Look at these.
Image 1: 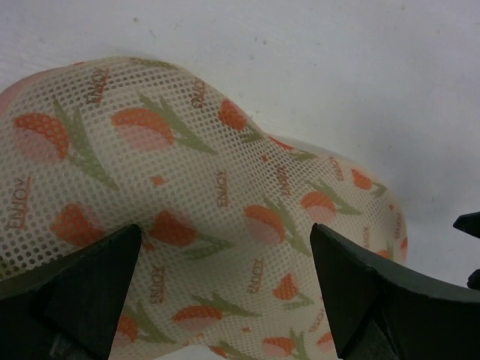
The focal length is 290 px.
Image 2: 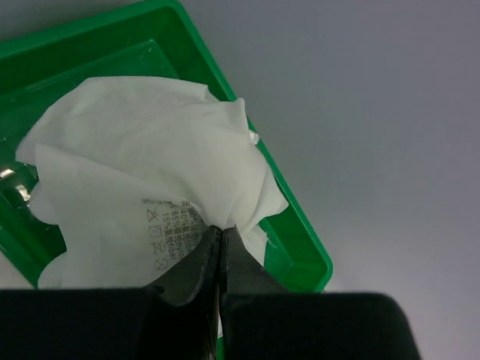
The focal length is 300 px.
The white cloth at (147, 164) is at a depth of 139 millimetres.
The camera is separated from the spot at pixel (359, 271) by 401 millimetres.
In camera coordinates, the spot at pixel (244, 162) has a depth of 143 millimetres.
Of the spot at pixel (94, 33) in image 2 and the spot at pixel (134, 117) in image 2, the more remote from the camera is the spot at pixel (94, 33) in image 2.
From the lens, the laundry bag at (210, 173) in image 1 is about 156 millimetres away.
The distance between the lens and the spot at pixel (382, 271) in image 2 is 374 millimetres.
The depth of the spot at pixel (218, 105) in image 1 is 165 millimetres.
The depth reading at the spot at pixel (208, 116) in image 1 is 161 millimetres.
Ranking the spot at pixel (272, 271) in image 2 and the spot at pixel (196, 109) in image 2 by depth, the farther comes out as the spot at pixel (272, 271) in image 2.
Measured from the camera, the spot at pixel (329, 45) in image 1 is 255 millimetres away.
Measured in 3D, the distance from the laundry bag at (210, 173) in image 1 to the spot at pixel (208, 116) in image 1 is 31 millimetres.
